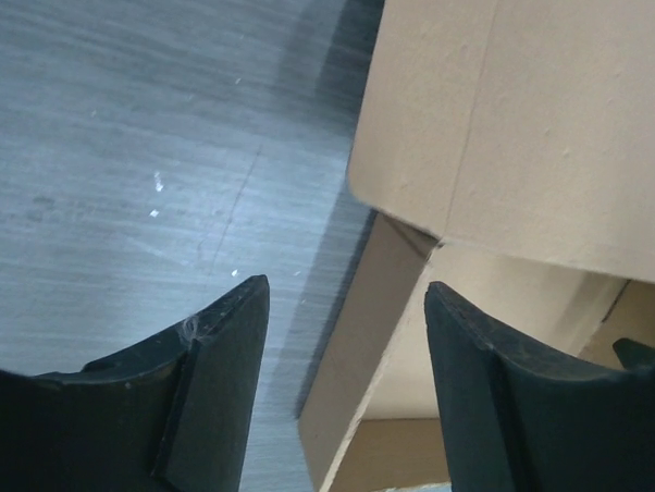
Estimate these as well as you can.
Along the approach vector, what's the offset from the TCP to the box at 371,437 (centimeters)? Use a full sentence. The fingertips would draw level with the box at 371,437 after a forward move of 0.6 cm.
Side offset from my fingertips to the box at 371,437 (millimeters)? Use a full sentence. The arm's lateral step to align the jaws with the box at 371,437 is 20 mm to the right.
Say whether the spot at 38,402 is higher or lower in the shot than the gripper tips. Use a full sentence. The spot at 38,402 is lower in the shot.
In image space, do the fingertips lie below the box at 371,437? No.
